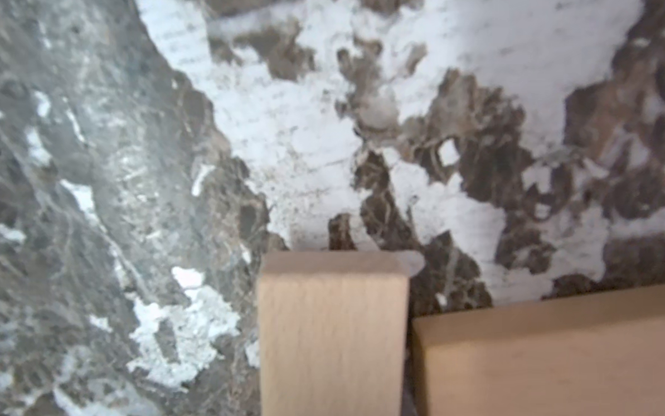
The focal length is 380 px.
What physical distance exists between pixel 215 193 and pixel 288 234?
0.062 feet

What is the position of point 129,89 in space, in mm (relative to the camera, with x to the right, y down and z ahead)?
(-43, -23, 81)

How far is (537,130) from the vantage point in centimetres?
8.8

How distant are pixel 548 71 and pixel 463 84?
0.061 ft

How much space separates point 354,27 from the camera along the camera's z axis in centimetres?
8.0

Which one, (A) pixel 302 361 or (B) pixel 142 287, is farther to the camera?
(B) pixel 142 287

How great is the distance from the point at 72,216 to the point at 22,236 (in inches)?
0.53

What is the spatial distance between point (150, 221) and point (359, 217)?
0.163 feet

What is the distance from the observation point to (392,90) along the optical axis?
0.08 meters

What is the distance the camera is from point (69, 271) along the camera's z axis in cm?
9.0

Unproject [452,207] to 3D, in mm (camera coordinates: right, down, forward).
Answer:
(29, 0, 91)

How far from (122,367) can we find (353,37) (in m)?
0.10

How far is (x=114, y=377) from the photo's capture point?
0.10 meters

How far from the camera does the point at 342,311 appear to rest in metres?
0.07

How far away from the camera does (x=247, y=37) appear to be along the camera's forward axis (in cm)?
8.0

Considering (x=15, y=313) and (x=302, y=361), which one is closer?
(x=302, y=361)

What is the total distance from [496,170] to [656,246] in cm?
4.9

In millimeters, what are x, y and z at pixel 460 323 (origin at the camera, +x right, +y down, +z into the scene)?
(32, 27, 92)

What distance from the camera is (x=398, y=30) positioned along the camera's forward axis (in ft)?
0.27

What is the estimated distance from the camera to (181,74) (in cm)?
8.1
